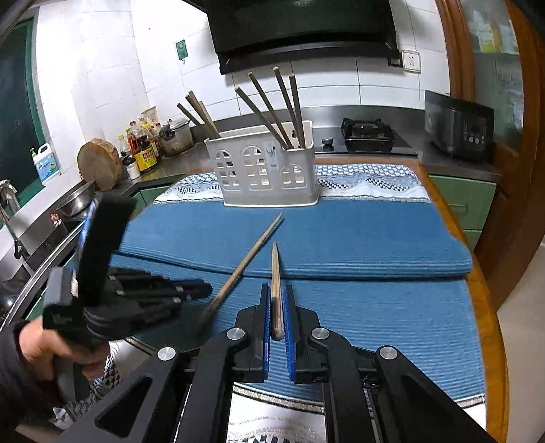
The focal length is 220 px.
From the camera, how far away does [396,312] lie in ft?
0.65

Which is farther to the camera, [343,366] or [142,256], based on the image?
[142,256]

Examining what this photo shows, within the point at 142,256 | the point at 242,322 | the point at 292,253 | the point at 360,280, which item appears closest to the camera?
the point at 242,322

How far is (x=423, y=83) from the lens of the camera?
0.76 m

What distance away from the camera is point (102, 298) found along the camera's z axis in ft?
0.41

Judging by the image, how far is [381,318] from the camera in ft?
0.65

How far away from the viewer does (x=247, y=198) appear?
42.3 cm

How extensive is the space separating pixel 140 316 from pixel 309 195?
0.32 meters

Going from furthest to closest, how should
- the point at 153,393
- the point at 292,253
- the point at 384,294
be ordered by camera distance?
the point at 292,253
the point at 384,294
the point at 153,393

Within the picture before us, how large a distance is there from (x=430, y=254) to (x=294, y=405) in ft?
0.77

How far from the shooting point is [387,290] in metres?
0.23

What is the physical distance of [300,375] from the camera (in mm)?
63

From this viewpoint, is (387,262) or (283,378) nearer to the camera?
(283,378)

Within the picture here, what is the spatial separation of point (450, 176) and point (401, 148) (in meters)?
0.20

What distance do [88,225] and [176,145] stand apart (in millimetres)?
1181

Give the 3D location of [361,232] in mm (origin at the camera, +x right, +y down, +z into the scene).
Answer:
(131, 15, 306)

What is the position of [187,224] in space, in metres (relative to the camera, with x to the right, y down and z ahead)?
(-0.170, 0.005, 0.420)

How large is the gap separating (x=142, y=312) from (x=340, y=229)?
282 millimetres

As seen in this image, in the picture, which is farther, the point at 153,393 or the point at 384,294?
the point at 384,294

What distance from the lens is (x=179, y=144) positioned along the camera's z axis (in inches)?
44.47

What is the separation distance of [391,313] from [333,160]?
49.1 centimetres

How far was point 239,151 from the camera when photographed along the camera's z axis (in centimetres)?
36.5

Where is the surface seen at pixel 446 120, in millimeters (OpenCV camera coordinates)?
(594, -361, 524)
